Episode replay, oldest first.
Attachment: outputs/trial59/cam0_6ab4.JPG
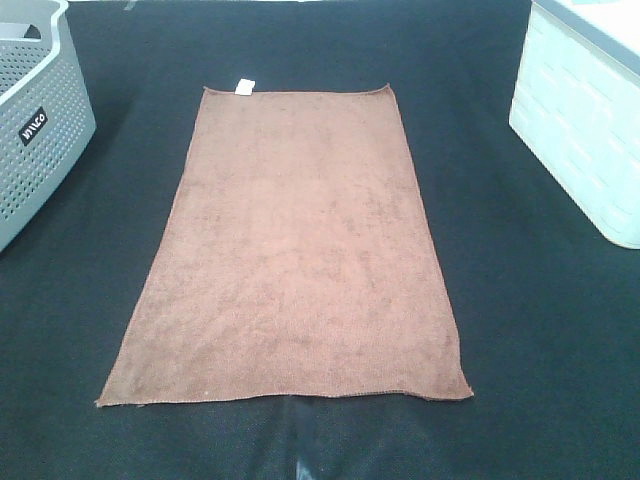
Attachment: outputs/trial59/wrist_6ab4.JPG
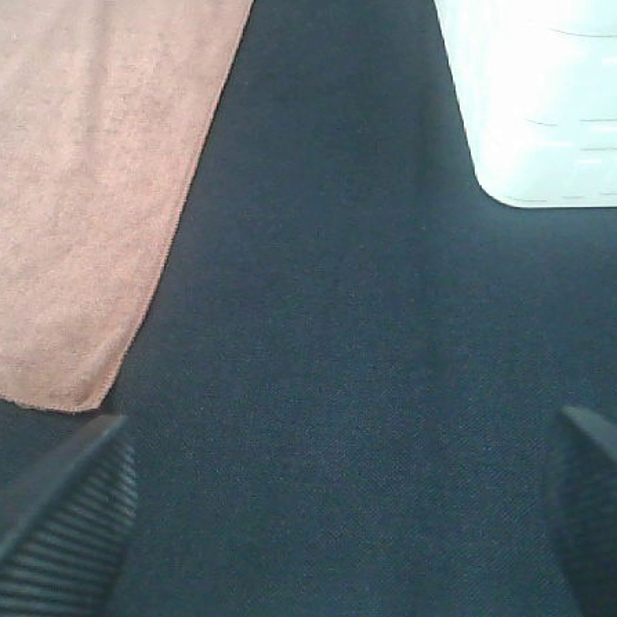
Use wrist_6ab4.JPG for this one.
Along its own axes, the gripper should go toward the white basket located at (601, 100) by 154 millimetres right and 29 millimetres up.
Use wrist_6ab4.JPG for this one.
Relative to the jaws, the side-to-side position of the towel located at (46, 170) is 191 millimetres left.
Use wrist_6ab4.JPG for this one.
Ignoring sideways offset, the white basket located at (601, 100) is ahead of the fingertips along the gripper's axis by 296 millimetres.
